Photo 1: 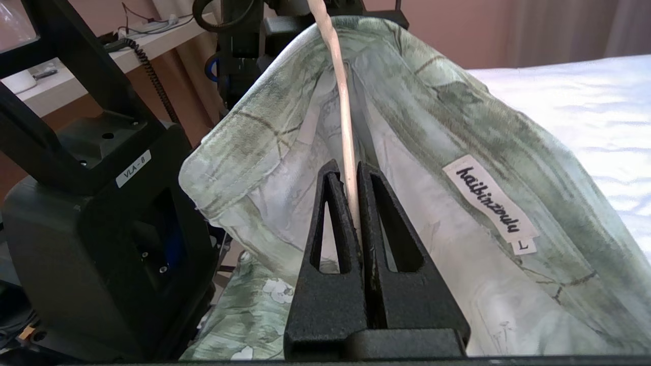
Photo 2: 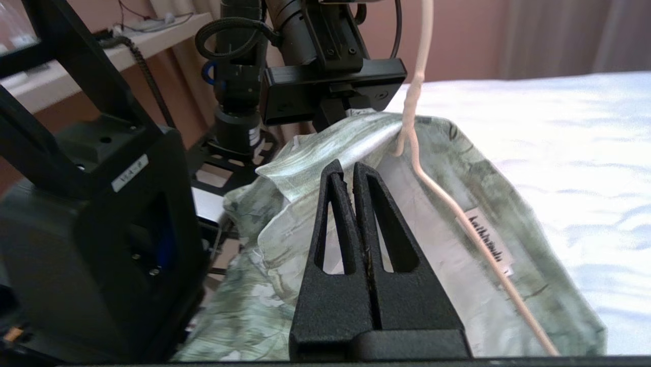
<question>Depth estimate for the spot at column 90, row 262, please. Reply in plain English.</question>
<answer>The depth is 10 inches.</answer>
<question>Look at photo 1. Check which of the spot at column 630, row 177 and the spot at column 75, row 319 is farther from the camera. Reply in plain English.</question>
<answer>The farther one is the spot at column 630, row 177.</answer>
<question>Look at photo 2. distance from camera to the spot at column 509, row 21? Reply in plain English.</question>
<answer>It's roughly 46 inches from the lens.</answer>
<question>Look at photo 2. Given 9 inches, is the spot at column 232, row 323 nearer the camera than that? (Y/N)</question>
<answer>N</answer>
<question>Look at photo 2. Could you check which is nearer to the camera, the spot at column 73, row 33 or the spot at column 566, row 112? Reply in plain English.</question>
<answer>Closer: the spot at column 73, row 33</answer>
